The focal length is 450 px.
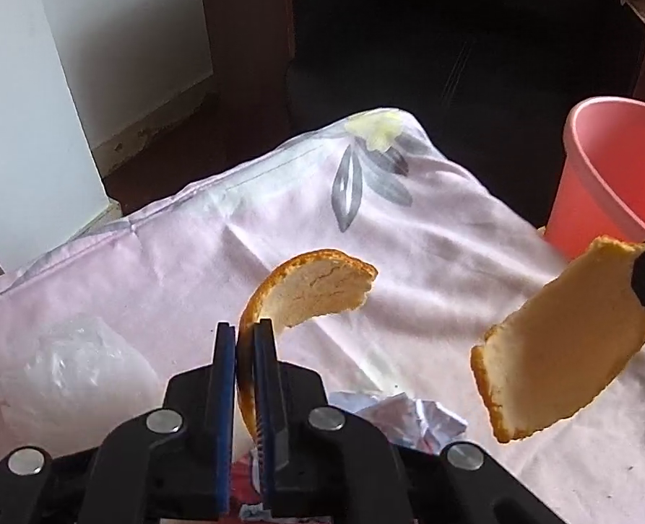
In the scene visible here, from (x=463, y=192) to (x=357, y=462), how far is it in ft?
0.74

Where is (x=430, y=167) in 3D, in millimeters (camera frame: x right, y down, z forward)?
(72, -59, 280)

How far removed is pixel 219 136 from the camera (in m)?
1.15

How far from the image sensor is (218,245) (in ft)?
0.77

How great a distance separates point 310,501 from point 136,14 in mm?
1174

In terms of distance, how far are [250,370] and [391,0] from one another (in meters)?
1.06

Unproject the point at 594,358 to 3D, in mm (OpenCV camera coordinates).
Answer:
(78, 28, 108)

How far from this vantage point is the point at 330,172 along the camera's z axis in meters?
0.27

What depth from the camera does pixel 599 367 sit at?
0.11 meters

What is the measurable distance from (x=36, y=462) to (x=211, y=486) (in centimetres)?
3.2

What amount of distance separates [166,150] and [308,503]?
3.819ft

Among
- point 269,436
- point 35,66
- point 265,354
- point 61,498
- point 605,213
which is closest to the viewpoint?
point 61,498

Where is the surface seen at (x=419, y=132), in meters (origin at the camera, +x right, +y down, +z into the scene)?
(0.070, -0.089, 0.300)

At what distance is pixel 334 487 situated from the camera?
7.1 centimetres

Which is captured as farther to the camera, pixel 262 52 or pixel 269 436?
pixel 262 52

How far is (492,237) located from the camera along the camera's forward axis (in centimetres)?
24.4

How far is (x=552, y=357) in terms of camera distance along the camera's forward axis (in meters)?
0.11

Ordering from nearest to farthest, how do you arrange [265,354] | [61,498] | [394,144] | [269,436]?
[61,498] < [269,436] < [265,354] < [394,144]

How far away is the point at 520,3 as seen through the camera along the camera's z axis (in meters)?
0.80

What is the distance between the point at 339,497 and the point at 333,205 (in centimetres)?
20.5

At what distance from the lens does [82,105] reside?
0.92 meters

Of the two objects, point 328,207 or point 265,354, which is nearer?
point 265,354

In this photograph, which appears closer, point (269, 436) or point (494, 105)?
point (269, 436)
